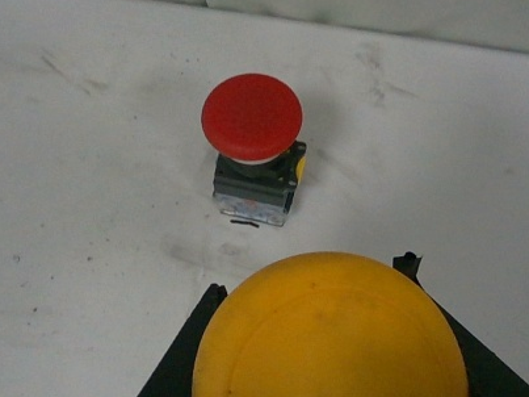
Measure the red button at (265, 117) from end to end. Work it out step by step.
Real size ≈ 3.8 cm
Opposite edges: (201, 117), (301, 117)
Size in the image = 301 - 201 = 100 px
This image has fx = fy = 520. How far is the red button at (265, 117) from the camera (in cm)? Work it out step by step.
Depth = focal length · real size / size in the image = 520 · 3.8 / 100 = 19.8 cm
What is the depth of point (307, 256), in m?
0.077
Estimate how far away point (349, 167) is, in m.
0.268
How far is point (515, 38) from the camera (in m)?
0.281
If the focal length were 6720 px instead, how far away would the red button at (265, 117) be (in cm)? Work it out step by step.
Depth = focal length · real size / size in the image = 6720 · 3.8 / 100 = 255.4 cm
